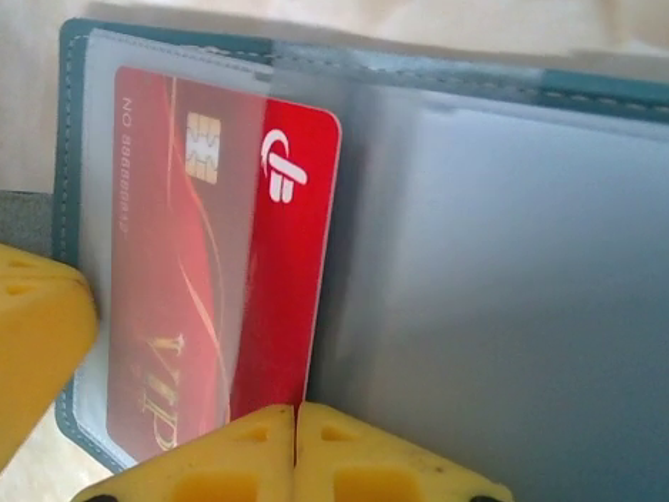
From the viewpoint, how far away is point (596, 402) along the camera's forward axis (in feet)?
0.241

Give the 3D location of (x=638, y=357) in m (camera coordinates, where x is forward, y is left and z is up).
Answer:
(0.070, -0.036, -0.013)

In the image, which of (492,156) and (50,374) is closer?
(492,156)

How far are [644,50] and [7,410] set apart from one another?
4.60 inches

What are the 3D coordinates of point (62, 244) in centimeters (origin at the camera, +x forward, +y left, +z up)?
(12.6, 6.3, 0.1)

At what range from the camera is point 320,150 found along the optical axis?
8.0 cm

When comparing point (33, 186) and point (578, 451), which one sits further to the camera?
point (33, 186)

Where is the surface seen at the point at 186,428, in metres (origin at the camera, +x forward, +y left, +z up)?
(0.111, 0.030, -0.035)

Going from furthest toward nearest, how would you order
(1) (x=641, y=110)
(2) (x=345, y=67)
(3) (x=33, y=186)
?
1. (3) (x=33, y=186)
2. (2) (x=345, y=67)
3. (1) (x=641, y=110)

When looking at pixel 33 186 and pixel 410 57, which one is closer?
pixel 410 57

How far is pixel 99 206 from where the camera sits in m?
0.116

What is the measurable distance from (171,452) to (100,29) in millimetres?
85

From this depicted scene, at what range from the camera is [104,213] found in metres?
0.115

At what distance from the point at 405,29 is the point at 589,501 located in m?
0.069

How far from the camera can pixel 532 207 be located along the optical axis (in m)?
0.073

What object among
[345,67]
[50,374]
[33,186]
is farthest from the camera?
[33,186]

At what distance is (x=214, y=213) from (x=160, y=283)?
0.022 metres

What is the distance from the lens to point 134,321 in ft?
0.377

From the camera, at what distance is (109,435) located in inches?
5.11

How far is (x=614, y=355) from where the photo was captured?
0.071m

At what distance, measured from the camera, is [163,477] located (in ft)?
0.226

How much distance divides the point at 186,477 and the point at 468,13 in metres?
0.072

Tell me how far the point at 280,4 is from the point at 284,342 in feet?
0.186
